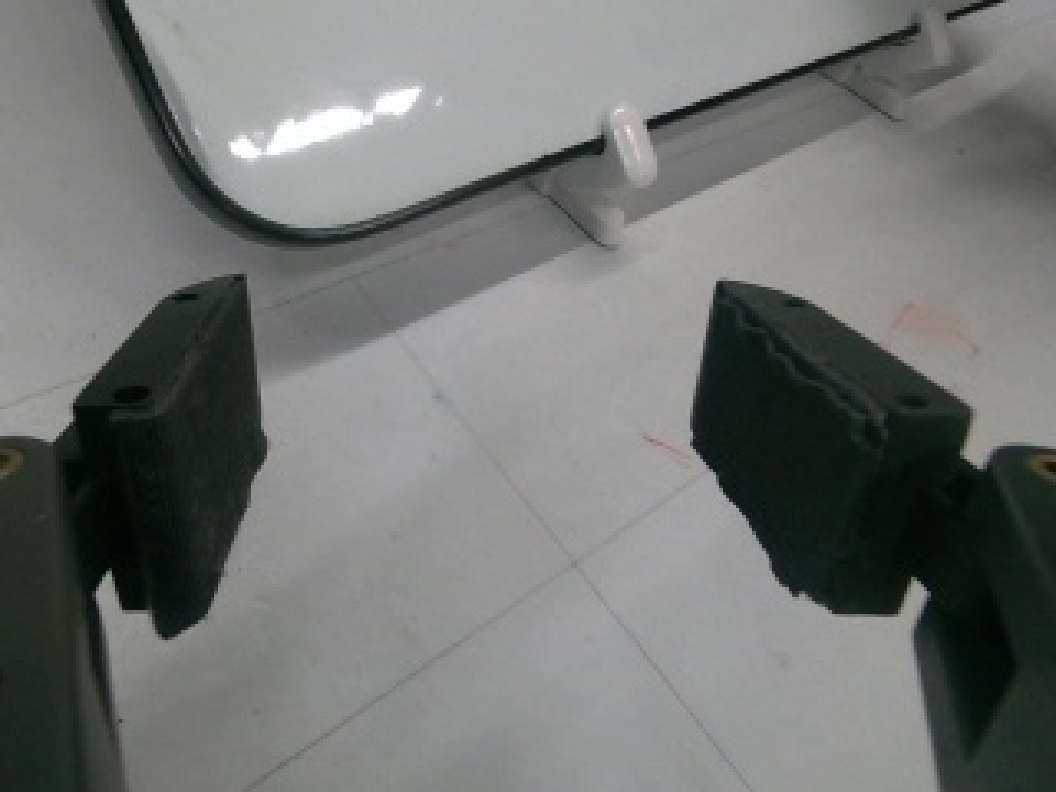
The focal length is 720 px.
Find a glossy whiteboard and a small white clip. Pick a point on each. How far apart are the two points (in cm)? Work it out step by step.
Glossy whiteboard: at (351, 107), depth ≈ 15.5 cm
Small white clip: at (589, 183), depth ≈ 20.4 cm
Gap in the image plane ≈ 6.2 cm
Depth gap = 20.4 - 15.5 = 4.9 cm
Straight-line distance = sqrt(gap in the image plane^2 + depth gap^2) = sqrt(6.2^2 + 4.9^2) = 7.9 cm
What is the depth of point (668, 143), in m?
0.253
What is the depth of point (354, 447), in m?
0.161
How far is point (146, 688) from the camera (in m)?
0.126
